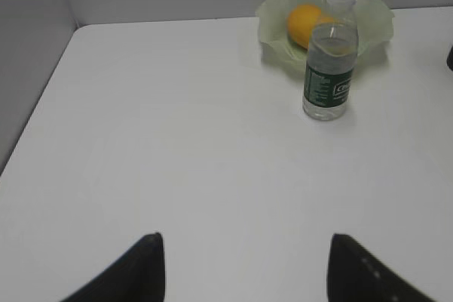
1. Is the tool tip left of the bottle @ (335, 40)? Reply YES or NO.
YES
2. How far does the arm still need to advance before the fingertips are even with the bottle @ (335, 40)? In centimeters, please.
34.4 centimeters
